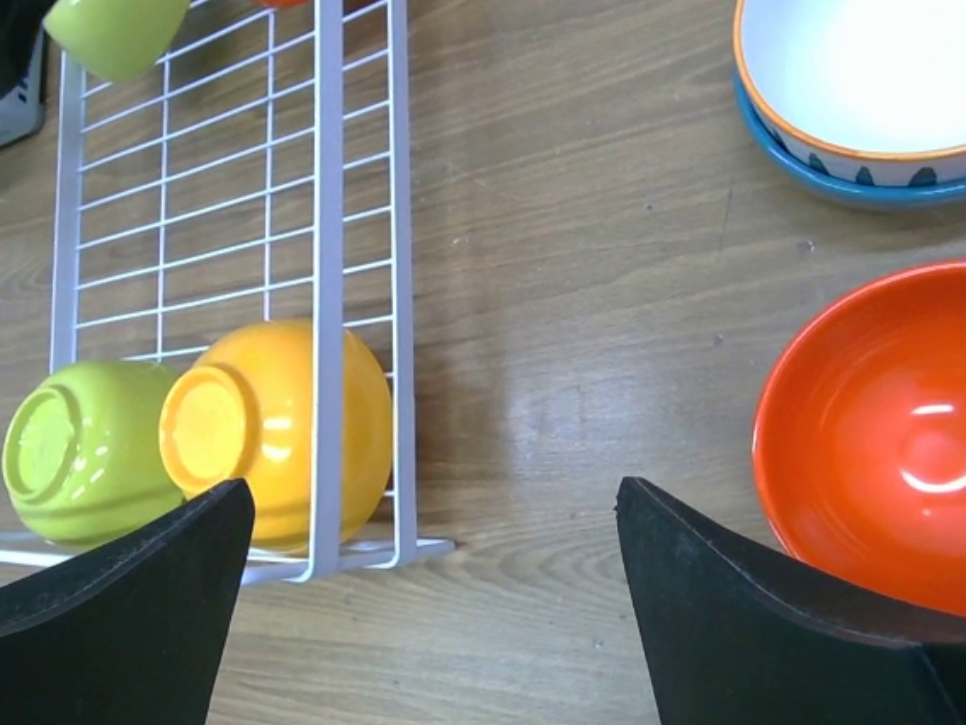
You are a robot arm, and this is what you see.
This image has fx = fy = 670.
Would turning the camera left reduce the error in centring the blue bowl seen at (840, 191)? no
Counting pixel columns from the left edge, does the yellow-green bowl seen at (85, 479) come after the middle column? no
